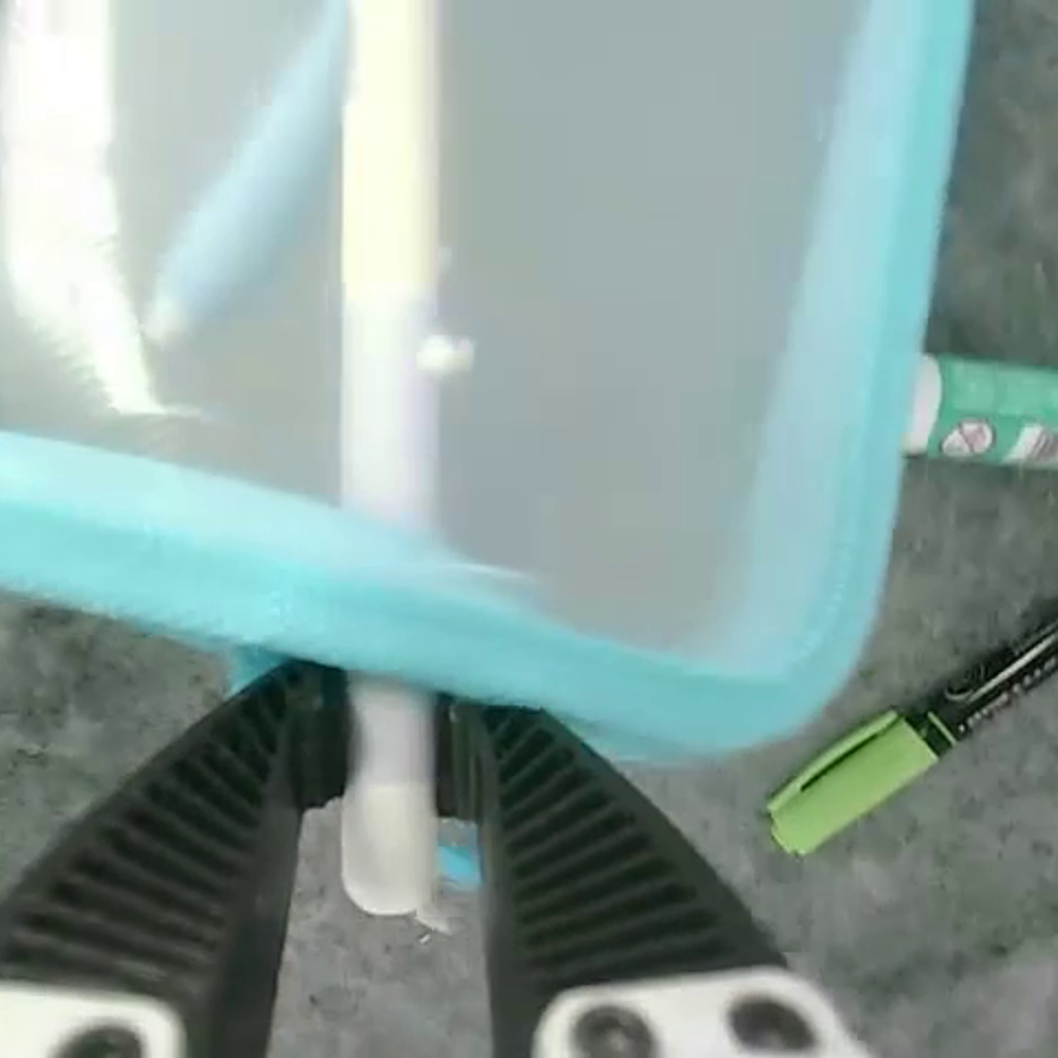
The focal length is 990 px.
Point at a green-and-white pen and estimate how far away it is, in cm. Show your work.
Location: (1030, 417)
Opposite edges: (1020, 466), (1031, 369)
Apparent size = √((1031 - 1020)² + (466 - 369)²) = 98 px
Real size ≈ 2.0 cm
Depth = focal length · real size / apparent size = 990 · 2.0 / 98 = 20.2 cm
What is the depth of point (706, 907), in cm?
8.9
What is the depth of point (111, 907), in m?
0.087
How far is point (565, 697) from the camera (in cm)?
12.9
